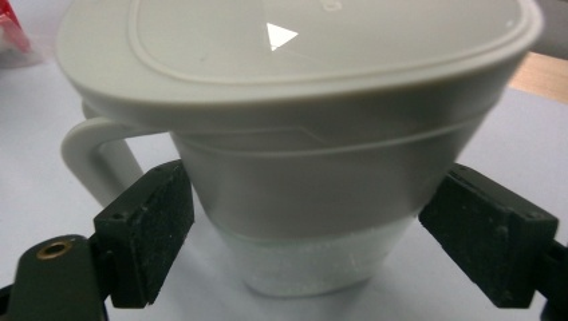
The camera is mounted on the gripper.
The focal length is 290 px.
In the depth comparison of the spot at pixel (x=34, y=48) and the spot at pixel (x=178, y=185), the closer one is the spot at pixel (x=178, y=185).
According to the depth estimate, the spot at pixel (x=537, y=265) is 7cm from the camera.
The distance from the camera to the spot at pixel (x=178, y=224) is 9cm.
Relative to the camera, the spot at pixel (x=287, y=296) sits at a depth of 13cm.
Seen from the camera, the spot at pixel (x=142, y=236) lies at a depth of 7cm.
